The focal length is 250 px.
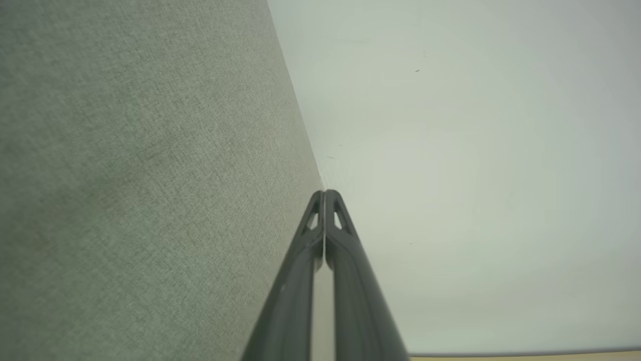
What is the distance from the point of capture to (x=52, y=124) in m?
0.10

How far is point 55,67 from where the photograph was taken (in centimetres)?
10.3

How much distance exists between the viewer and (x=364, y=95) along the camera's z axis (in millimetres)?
464

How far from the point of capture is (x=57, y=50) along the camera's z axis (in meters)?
0.10

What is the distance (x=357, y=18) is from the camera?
405mm
